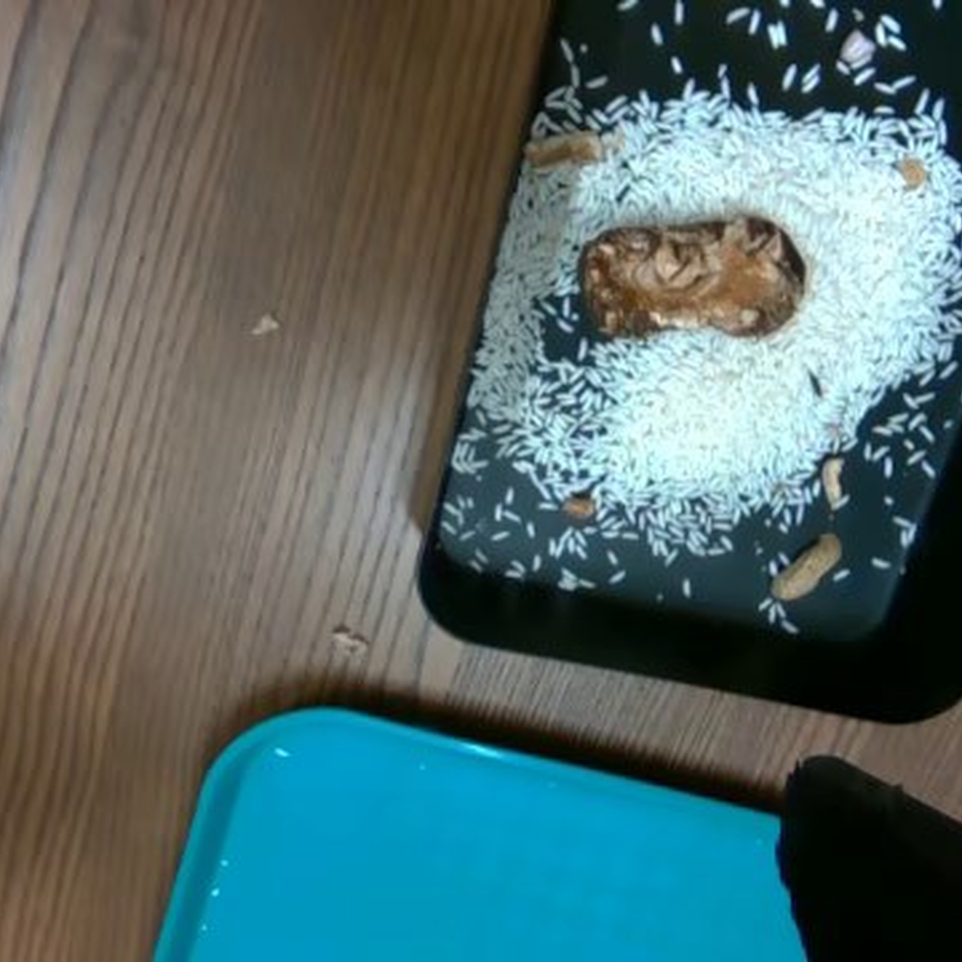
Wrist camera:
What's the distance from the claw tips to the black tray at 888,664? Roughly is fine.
~28 cm
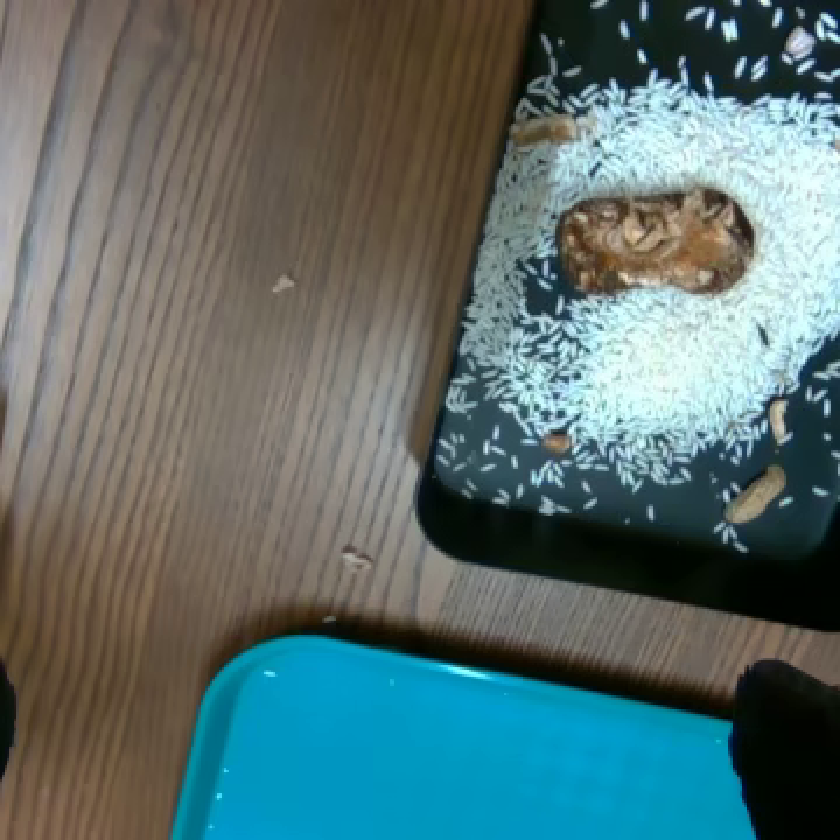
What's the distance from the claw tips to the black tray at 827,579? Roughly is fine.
~28 cm
